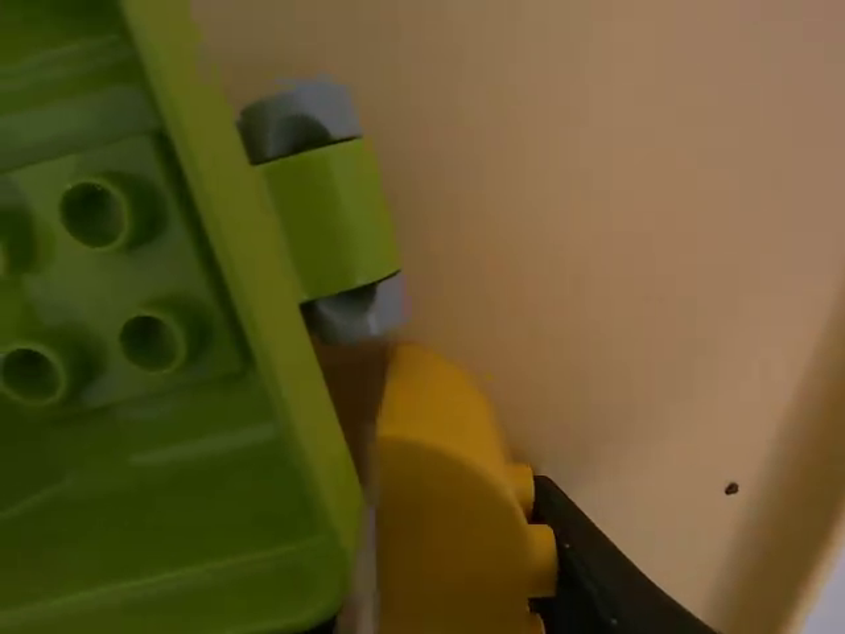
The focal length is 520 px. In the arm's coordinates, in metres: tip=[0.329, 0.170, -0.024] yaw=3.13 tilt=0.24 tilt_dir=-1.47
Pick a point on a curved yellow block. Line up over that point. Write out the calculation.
Curved yellow block: pixel (465, 562)
Where the gripper would land: (436, 509)
Gap right in the picture ~ 0.005 m
Gap up in the picture ~ 0.008 m, after correcting for the viewing angle (in raw pixels, the point is below the landing spot)
Picture right, in the arm's axes = (cos(yaw), sin(yaw)) = (cos(3.13), sin(3.13)) = (-1.000, 0.012)
Picture up, in the arm's axes = (-sin(yaw), cos(yaw)) = (-0.012, -1.000)
Move = gap right * picture right + gap up * picture up = 0.005 * (-1.000, 0.012) + 0.008 * (-0.012, -1.000) = (-0.005, -0.008) m
Target = tip + move = (0.329, 0.170) + (-0.005, -0.008) = (0.324, 0.162) m
Length of the move = sqrt((-0.005)**2 + (-0.008)**2) = 0.009 m
Already lined up (within 0.02 m)? 0.009 < 0.02, so yes
